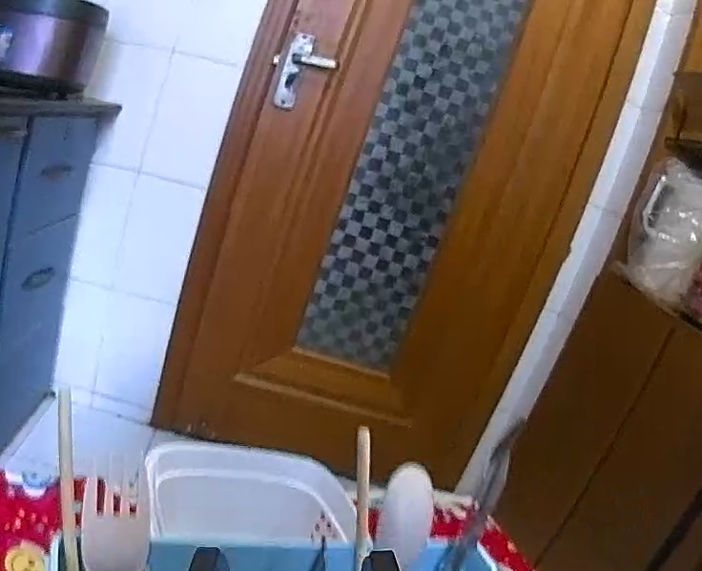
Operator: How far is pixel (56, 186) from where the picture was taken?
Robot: 1.092 m
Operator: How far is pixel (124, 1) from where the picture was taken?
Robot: 1.192 m
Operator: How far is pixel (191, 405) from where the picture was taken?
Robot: 1.440 m
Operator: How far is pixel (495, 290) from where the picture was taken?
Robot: 1.446 m
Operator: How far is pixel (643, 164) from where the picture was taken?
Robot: 1.279 m
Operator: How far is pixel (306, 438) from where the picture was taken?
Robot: 1.494 m
